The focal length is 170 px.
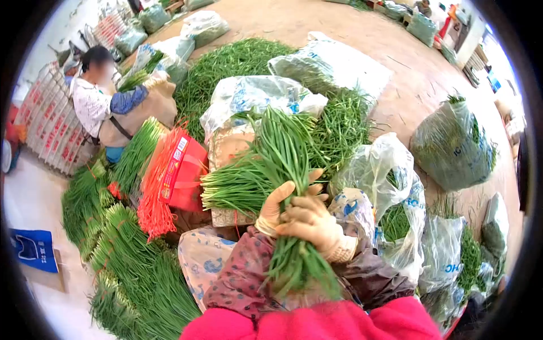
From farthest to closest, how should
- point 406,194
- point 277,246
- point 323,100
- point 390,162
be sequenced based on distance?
1. point 323,100
2. point 390,162
3. point 406,194
4. point 277,246

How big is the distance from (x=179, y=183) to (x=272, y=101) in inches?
21.83

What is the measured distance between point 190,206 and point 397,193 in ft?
2.77

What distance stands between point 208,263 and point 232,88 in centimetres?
82.0

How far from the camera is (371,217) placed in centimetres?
43.3

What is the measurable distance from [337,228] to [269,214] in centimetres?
13.5

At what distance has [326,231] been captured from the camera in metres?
0.29

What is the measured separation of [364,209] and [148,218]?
2.392 ft

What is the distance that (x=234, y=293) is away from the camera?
251 millimetres

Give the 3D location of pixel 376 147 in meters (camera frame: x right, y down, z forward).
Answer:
(0.449, -0.099, 0.606)

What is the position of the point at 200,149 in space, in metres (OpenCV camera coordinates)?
(-0.291, -0.096, 0.723)

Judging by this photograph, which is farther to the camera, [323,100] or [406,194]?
[323,100]

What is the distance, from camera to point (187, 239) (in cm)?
47.5

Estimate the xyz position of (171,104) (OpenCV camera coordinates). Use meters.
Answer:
(-0.660, -0.465, 1.003)

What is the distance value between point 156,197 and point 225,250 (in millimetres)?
318

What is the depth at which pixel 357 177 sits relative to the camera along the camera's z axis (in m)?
0.67

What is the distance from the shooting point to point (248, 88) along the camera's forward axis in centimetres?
86.9

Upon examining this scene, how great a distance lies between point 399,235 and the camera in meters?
0.62

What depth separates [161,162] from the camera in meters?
0.59

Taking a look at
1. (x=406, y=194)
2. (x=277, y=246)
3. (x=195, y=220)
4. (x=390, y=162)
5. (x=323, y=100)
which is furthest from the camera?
(x=195, y=220)

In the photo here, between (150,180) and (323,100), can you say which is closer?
(150,180)

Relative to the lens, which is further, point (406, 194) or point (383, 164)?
point (383, 164)

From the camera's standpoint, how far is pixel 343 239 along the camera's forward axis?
0.30 meters
